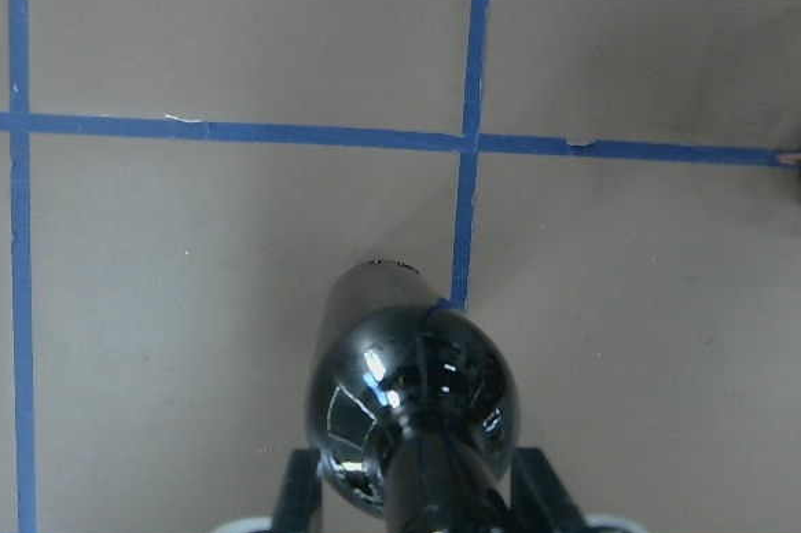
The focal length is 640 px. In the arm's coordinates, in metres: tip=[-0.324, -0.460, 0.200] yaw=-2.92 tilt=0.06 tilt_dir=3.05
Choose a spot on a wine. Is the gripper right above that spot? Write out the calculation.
Wine: pixel (412, 392)
Where the gripper would land: (367, 313)
Gap right in the picture ≈ 0.004 m
Gap up in the picture ≈ 0.013 m, after correcting for the viewing angle (in raw pixels, the point is below the landing spot)
Picture right, in the arm's axes = (cos(yaw), sin(yaw)) = (cos(-2.92), sin(-2.92)) = (-0.976, -0.220)
Picture up, in the arm's axes = (-sin(yaw), cos(yaw)) = (0.220, -0.976)
Move = gap right × picture right + gap up × picture up = 0.004 × (-0.976, -0.220) + 0.013 × (0.220, -0.976) = (-0.001, -0.014) m
Goal = tip + move = (-0.324, -0.460) + (-0.001, -0.014) = (-0.325, -0.474) m
Length of the move = √((-0.001)² + (-0.014)²) = 0.014 m
Lined up (within 0.02 m)? 0.014 < 0.02, so yes
